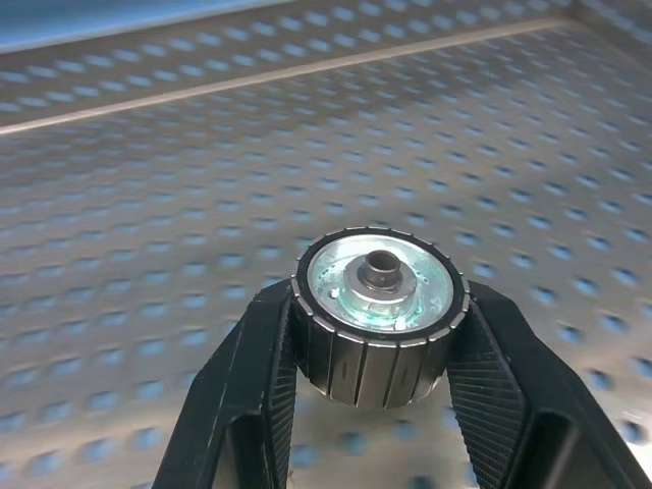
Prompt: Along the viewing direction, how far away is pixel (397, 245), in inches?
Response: 3.8in

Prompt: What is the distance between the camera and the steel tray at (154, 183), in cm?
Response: 21.9cm

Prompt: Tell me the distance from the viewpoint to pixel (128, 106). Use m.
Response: 0.259m

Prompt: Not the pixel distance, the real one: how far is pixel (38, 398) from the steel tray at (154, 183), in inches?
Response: 4.5in

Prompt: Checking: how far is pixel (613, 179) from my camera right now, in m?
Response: 0.183m

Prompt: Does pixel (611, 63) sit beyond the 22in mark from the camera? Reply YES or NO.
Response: NO

